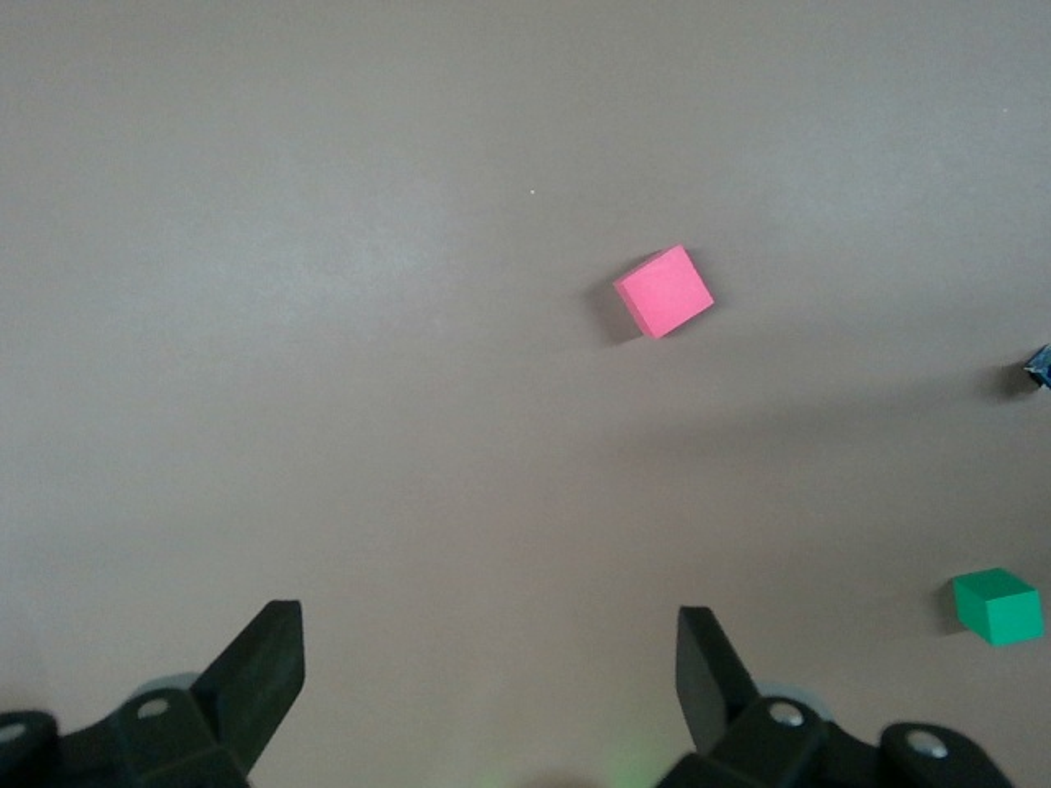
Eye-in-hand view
[request] What gripper opening do I need for the pink cube at (665, 294)? Tell me briefly.
[reply] Measured across, the pink cube at (665, 294) comes to 2.5 inches.
[request] What's the depth of the green cube at (997, 606) in this frame? Tell me briefly.
[reply] The range from the camera to the green cube at (997, 606) is 23.7 inches.
